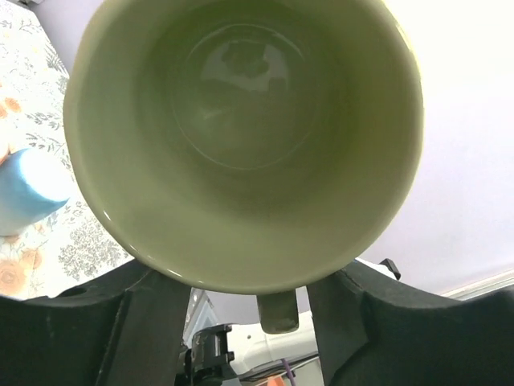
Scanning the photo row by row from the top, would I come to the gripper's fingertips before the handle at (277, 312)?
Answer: Yes.
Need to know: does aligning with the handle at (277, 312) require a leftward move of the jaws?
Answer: No.
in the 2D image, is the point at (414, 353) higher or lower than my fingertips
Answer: Lower.
